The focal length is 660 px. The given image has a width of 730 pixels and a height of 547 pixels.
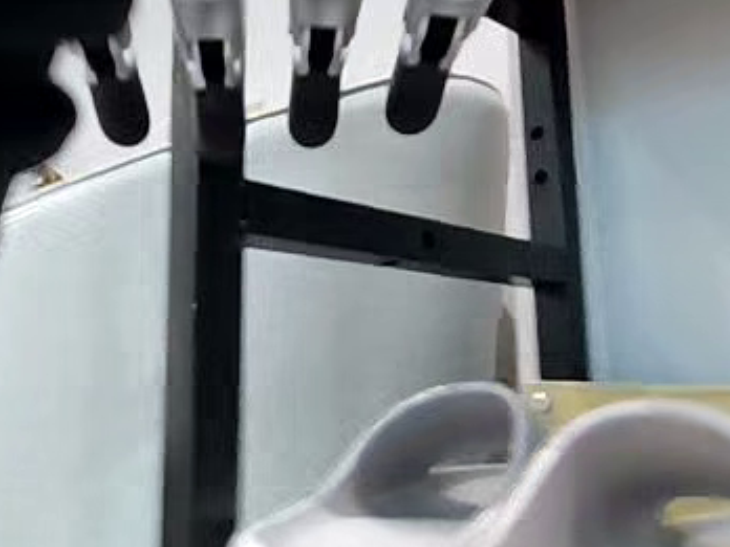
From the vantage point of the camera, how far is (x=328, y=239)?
40.8 cm

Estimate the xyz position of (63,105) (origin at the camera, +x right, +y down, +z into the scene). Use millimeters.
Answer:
(-31, -17, 64)

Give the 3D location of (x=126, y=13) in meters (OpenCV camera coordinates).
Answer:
(-0.024, -0.026, 0.063)

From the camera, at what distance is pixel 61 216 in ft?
1.91

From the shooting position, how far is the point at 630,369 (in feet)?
1.93

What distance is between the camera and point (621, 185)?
60.7 centimetres

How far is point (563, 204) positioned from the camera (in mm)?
607

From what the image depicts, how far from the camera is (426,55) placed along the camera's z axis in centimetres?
15.3

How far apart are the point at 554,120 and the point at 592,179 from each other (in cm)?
6.3

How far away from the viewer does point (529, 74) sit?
2.073ft

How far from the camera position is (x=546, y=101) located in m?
0.62
